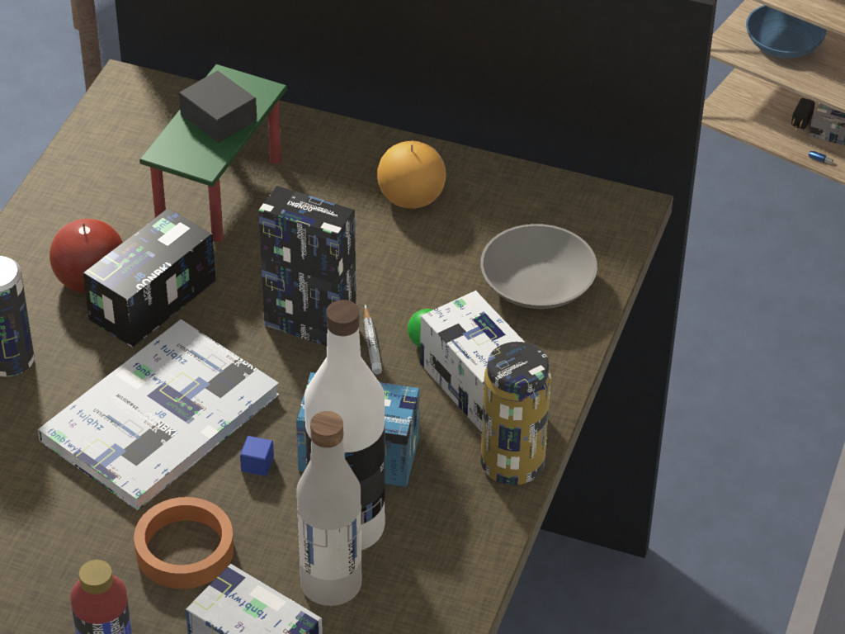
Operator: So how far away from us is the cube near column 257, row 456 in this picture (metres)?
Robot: 2.39 m
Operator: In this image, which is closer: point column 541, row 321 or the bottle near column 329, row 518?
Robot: the bottle near column 329, row 518
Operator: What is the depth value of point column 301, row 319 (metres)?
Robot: 2.52 m
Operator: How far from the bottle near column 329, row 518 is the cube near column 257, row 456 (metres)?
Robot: 0.21 m
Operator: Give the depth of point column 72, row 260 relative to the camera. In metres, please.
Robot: 2.53 m
